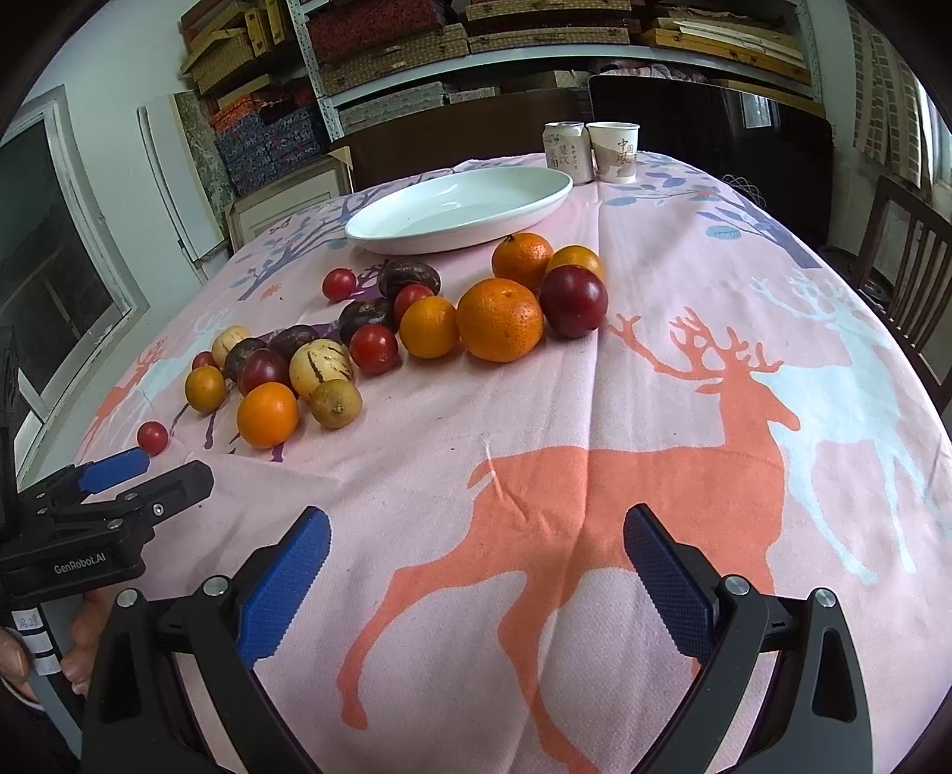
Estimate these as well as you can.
**If the box drawn around the red tomato at pixel (x=375, y=350) is expanded until it covers the paper cup too, which vertical edge of the box stays where it was, the left or right one? Format: JSON**
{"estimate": "left"}

**Sweeping your gaze from the left side of the picture, which of the paper cup or the red tomato at pixel (x=375, y=350) would you notice later? Format: JSON**
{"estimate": "the paper cup"}

**If a printer prints this photo starting from its bottom edge, which of the paper cup or the red tomato at pixel (x=375, y=350) gets printed first? Format: JSON**
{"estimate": "the red tomato"}

